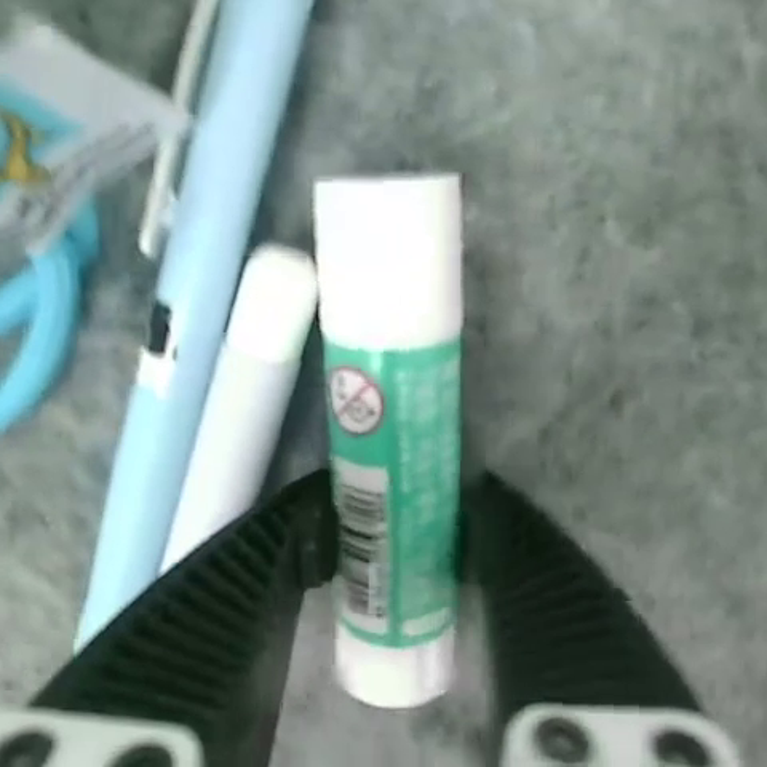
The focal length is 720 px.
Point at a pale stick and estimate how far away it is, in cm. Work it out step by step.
Location: (248, 401)
Edge pixels: (206, 402), (282, 424)
Size in the image = √((282 - 206)² + (424 - 402)²) = 79 px
Real size ≈ 1.2 cm
Depth = focal length × real size / size in the image = 720 × 1.2 / 79 = 10.9 cm
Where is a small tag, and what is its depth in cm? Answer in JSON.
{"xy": [18, 130], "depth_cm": 7.5}
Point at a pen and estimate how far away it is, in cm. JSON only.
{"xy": [200, 240], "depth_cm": 10.1}
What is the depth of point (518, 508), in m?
0.112
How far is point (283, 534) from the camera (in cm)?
10.5
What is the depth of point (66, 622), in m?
0.128
